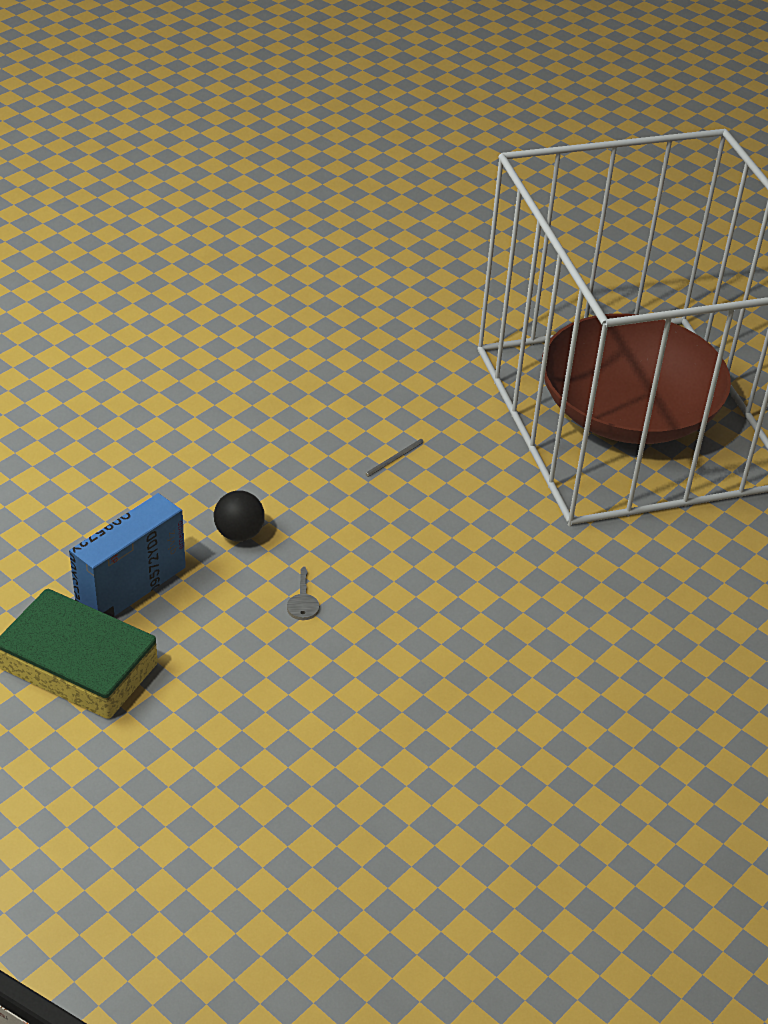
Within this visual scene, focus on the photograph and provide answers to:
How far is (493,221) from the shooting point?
1.44 meters

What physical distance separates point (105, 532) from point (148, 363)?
0.31 m

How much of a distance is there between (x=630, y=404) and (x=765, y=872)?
0.51 meters

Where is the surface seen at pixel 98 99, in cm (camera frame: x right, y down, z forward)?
(-33.5, -48.3, 186.3)

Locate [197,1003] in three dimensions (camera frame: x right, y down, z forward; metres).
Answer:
(-0.121, 0.319, 1.032)

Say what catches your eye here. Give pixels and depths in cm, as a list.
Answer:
- box [129, 556]: 124.7 cm

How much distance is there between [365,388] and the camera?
4.914 feet

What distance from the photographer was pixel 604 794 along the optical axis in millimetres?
1168

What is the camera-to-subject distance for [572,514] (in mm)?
1364

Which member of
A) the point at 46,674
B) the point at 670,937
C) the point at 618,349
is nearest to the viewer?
the point at 670,937

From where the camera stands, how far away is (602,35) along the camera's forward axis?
2.04 metres

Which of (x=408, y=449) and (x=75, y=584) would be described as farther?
(x=408, y=449)

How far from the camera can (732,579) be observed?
133.7 cm

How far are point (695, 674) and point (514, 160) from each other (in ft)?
2.52

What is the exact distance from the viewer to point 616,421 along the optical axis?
4.835 ft

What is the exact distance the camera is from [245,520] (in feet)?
4.31

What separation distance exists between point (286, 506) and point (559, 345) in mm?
319

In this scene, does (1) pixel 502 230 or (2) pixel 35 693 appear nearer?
(2) pixel 35 693
